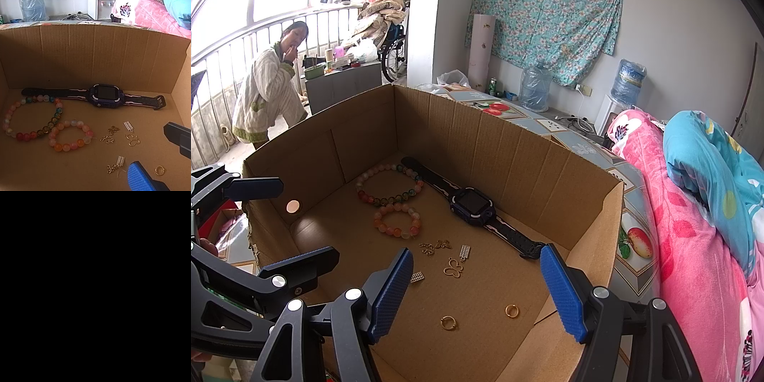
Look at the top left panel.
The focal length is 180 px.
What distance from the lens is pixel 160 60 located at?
0.285 m

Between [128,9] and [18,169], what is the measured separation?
87.7 centimetres

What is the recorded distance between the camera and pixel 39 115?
0.867ft

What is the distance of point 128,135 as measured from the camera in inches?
10.01

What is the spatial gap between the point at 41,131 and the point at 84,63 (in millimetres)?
126

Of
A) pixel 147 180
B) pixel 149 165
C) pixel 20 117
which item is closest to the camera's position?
pixel 147 180

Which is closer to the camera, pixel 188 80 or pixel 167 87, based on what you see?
pixel 188 80

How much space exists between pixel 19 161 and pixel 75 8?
2.220 m

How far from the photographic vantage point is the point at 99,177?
0.673ft

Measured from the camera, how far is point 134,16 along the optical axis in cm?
77.7

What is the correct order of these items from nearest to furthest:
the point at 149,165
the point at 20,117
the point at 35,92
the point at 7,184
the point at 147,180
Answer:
the point at 147,180, the point at 7,184, the point at 149,165, the point at 20,117, the point at 35,92

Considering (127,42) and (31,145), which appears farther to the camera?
(127,42)

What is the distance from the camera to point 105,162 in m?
0.221

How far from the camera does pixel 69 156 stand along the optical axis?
222 mm

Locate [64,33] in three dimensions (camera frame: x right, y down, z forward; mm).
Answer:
(-42, -91, 249)

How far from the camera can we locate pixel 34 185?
0.612 feet

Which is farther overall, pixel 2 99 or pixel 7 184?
pixel 2 99

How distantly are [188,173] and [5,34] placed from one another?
335mm

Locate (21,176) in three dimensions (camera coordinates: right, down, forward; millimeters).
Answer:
(-90, 100, 193)

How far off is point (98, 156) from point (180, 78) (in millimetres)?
202

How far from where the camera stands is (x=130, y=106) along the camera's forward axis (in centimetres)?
29.7

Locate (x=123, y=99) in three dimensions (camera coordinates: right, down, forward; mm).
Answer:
(46, 6, 290)

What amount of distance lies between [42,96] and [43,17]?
1.932m
